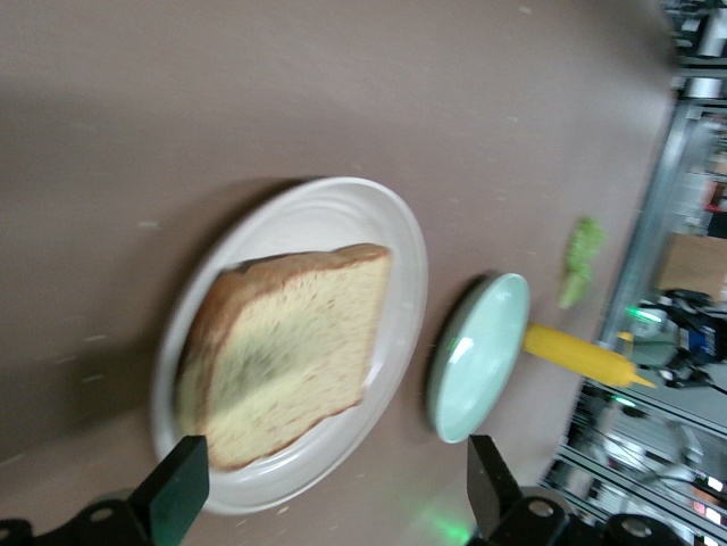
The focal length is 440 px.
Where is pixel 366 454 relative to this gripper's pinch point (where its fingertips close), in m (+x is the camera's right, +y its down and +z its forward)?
(0.009, 0.098, 0.234)

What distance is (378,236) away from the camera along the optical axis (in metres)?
0.295

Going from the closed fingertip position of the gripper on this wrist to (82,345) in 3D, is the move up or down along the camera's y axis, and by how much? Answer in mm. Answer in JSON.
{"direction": "up", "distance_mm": 35}

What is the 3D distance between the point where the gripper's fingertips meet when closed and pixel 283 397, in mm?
91

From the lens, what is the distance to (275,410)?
0.803ft

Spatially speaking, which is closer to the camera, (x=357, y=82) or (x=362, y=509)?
(x=357, y=82)

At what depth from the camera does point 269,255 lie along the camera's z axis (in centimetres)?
22.7

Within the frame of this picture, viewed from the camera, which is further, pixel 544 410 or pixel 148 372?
pixel 544 410

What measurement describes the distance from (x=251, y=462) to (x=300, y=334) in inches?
2.95

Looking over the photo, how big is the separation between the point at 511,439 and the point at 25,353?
0.866m

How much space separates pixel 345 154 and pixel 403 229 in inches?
2.51

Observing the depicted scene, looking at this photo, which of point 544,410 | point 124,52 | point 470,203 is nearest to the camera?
point 124,52

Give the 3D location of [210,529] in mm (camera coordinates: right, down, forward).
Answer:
(-96, 154, 268)

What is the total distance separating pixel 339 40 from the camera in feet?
0.760

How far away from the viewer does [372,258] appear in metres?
0.267

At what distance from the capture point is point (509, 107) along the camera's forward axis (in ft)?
1.359

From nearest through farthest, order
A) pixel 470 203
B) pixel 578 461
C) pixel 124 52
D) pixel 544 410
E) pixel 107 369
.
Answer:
1. pixel 124 52
2. pixel 107 369
3. pixel 470 203
4. pixel 544 410
5. pixel 578 461

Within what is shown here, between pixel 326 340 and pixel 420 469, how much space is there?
1.083 ft

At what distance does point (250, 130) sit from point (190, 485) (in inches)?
5.97

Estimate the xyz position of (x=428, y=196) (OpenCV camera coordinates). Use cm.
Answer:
(4.9, -6.5, 34.8)

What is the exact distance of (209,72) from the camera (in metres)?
0.183

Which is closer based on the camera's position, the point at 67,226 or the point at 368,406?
the point at 67,226

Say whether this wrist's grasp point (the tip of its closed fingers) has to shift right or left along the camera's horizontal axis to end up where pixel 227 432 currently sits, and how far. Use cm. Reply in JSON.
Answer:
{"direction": "left", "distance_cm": 6.0}

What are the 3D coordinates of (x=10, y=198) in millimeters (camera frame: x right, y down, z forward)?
(-118, -26, 145)

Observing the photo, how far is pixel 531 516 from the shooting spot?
0.329 ft

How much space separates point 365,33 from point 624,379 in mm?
594

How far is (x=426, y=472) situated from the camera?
0.539 m
